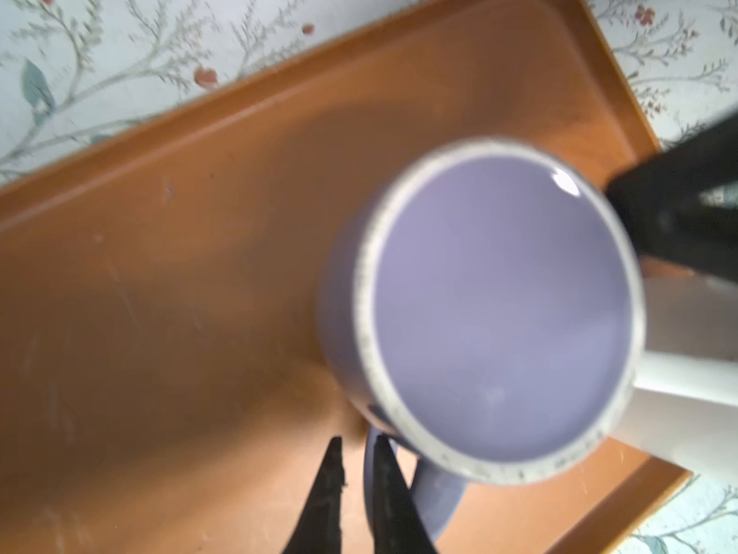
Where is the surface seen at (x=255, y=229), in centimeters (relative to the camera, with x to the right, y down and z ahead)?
(-5.4, -2.1, 14.6)

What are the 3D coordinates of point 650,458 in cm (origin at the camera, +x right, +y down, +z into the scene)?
(15.6, 9.4, 17.8)

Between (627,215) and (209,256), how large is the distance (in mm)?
152

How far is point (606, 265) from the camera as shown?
0.260 feet

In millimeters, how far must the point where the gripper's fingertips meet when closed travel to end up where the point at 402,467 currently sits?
67

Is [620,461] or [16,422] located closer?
[16,422]

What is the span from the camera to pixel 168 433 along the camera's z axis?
5.16 inches

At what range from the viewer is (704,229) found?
0.076 m

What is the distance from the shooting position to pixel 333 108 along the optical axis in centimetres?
15.8

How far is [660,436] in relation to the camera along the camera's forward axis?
0.137 meters

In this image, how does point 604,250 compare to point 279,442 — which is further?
point 279,442

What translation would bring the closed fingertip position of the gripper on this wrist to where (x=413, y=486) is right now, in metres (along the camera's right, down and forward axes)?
(0.018, 0.009, 0.001)

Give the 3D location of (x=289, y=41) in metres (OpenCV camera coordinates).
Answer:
(-0.042, -0.115, 0.161)

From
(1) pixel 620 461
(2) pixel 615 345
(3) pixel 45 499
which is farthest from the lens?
(1) pixel 620 461

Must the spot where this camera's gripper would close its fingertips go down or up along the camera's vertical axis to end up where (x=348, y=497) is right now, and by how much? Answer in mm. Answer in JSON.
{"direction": "down", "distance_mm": 45}

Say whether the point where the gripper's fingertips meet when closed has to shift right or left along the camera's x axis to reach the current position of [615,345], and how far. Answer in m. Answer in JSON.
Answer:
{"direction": "right", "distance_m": 0.064}

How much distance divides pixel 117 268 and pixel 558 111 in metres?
0.243

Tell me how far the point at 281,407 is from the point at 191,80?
15.4 centimetres

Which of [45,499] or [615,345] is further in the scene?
[45,499]

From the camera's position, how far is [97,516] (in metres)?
0.124

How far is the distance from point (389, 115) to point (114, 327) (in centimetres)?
16.1

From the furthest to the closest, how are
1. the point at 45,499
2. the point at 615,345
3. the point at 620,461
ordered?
the point at 620,461 > the point at 45,499 > the point at 615,345

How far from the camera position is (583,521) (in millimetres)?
167

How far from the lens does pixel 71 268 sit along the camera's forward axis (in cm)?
12.9

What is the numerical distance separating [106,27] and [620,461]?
334mm

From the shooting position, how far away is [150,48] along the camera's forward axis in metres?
0.147

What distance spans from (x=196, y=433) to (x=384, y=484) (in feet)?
0.331
